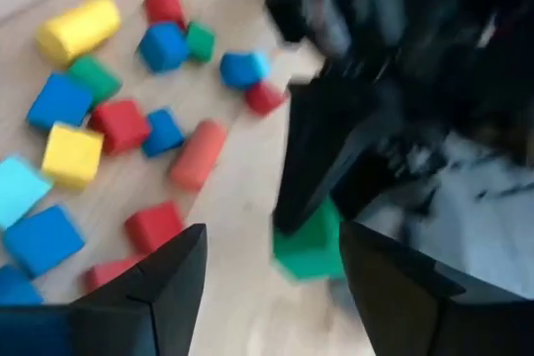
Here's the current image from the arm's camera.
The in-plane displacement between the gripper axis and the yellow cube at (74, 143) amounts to 4.5 in to the left and 0.2 in up.
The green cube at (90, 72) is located 7.7 in from the end effector's fingertips.
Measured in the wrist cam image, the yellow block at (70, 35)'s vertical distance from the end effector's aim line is 2.8 in up.
